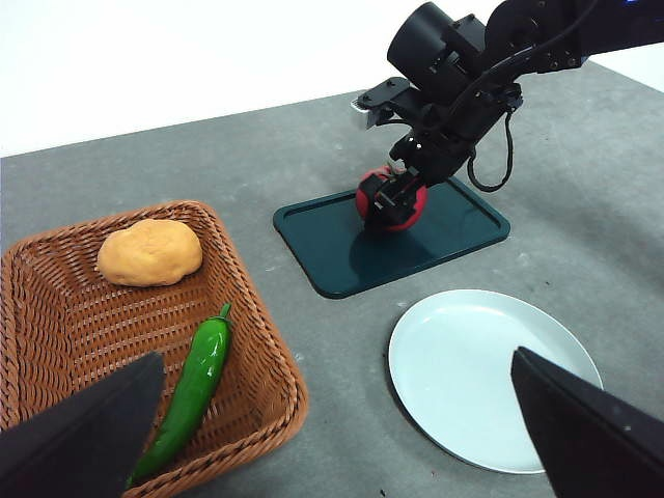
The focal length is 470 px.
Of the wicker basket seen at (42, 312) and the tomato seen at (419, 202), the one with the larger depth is the tomato.
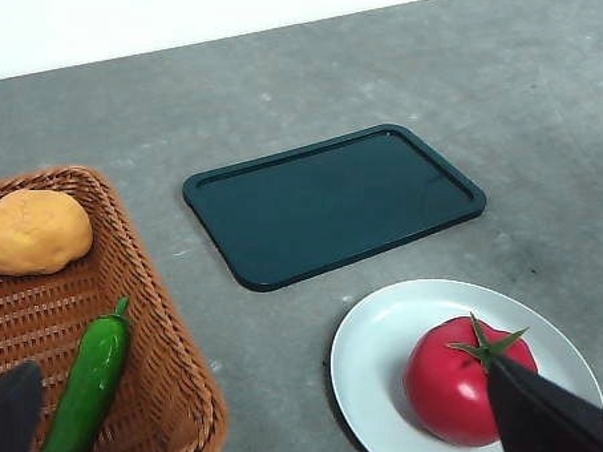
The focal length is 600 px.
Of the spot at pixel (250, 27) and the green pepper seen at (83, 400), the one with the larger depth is the spot at pixel (250, 27).
